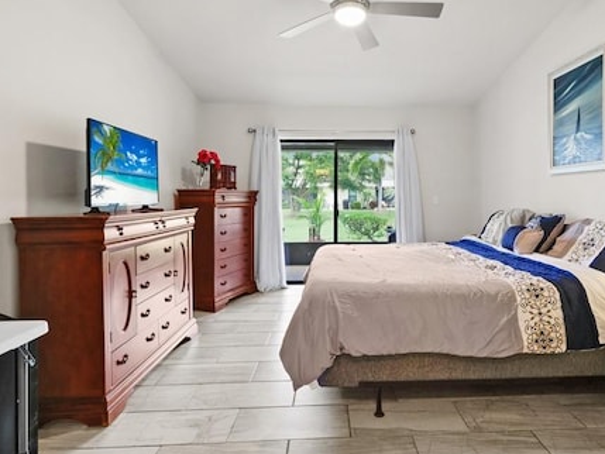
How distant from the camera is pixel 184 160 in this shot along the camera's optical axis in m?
4.81

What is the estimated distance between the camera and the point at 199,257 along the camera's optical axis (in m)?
4.35

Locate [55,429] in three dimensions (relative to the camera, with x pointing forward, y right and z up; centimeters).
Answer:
(222, -123, -102)

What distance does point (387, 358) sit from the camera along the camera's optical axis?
2.15 m

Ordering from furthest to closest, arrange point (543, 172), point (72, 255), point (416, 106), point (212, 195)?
point (416, 106)
point (212, 195)
point (543, 172)
point (72, 255)

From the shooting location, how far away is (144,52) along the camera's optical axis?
374 centimetres

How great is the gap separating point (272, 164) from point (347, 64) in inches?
65.6

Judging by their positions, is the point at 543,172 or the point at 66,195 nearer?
the point at 66,195

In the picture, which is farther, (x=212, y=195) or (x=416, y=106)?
(x=416, y=106)

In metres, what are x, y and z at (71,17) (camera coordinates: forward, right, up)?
(2.71, -1.49, 1.37)

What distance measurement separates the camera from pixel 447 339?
2.05m

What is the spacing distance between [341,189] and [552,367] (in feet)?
12.1

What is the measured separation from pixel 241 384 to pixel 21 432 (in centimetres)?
116

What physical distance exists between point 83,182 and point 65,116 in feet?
1.51

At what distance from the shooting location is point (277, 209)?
5261 millimetres

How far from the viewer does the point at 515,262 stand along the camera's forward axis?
8.53 feet

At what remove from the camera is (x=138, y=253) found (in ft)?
8.42

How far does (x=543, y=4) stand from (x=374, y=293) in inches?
115

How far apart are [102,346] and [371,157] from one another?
13.3ft

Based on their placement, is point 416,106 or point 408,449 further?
point 416,106

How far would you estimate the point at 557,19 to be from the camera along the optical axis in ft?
10.3

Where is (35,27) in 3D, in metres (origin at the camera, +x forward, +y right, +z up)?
(2.39, -1.50, 1.15)

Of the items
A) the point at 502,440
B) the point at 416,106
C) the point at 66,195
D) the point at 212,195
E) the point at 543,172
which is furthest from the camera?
the point at 416,106
